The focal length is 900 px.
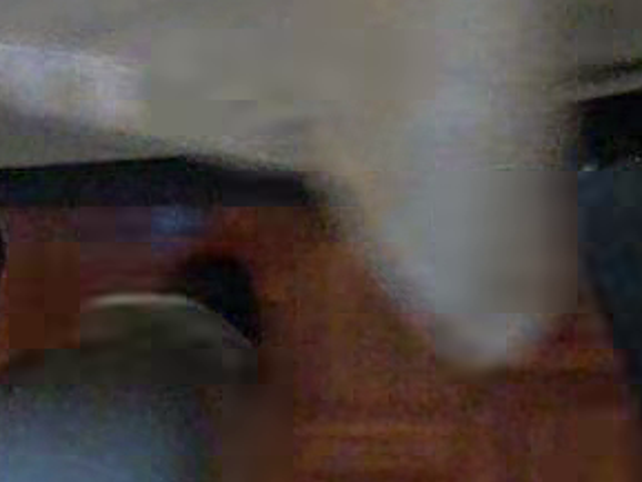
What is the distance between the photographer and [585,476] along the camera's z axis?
0.666 metres

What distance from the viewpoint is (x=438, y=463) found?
2.177 ft

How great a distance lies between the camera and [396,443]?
0.659m

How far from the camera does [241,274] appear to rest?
2.086 ft

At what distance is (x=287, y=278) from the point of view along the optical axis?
0.630 meters
